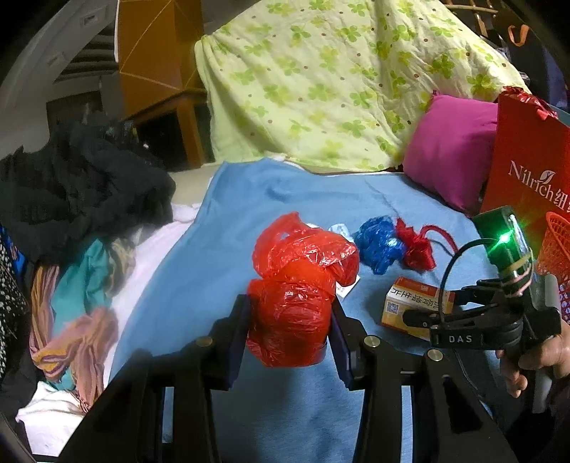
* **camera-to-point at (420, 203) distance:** 486 mm
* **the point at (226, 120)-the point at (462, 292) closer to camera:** the point at (462, 292)
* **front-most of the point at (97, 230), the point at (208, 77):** the point at (97, 230)
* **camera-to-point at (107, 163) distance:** 390 mm
